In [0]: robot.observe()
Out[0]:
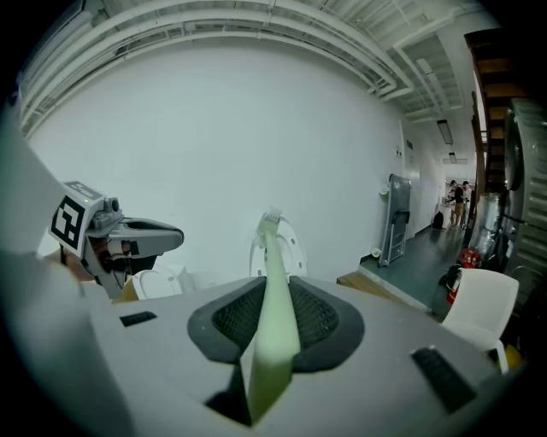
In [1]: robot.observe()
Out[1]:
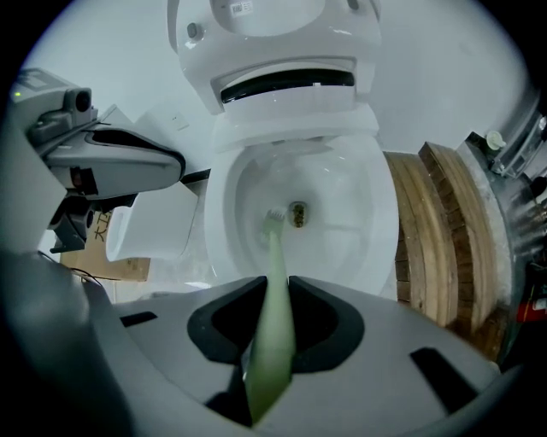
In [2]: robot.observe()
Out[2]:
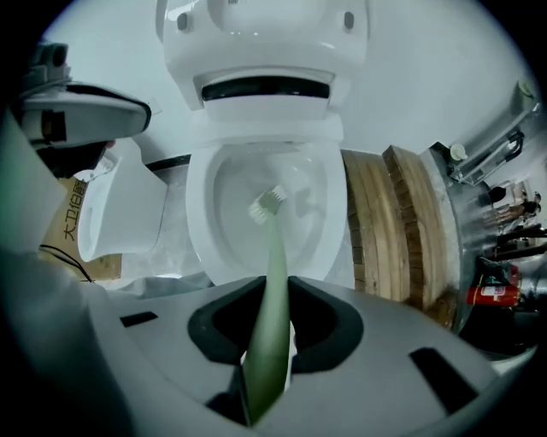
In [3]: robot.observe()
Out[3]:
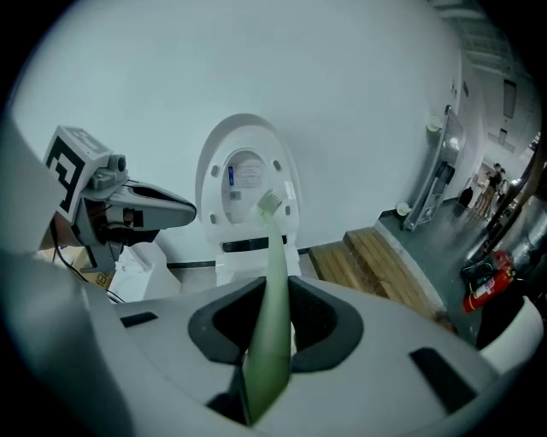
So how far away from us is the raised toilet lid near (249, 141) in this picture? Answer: 43.6 cm
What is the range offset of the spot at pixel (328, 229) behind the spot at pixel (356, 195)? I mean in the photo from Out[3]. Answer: 16.8 cm
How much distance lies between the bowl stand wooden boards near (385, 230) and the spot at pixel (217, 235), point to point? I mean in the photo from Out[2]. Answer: 78.3 cm
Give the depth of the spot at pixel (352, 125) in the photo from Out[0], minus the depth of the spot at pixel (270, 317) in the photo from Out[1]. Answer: 98.1 cm
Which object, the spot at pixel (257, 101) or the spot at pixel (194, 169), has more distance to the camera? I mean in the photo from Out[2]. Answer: the spot at pixel (194, 169)
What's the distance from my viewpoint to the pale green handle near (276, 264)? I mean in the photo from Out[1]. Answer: 12.0 cm
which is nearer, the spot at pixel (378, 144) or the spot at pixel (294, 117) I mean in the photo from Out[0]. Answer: the spot at pixel (294, 117)
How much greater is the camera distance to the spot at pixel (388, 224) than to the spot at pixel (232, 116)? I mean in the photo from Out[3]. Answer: 64.2 cm
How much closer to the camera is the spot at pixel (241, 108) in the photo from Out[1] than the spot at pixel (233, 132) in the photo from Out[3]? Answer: 18.7 cm
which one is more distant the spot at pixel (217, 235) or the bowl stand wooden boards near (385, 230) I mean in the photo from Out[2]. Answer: the bowl stand wooden boards near (385, 230)
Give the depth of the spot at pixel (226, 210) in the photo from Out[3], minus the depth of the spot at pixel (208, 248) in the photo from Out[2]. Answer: 26.9 cm
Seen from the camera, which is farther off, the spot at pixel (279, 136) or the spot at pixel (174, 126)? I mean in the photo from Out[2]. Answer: the spot at pixel (174, 126)
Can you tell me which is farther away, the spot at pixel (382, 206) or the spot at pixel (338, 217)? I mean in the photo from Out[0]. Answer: the spot at pixel (382, 206)
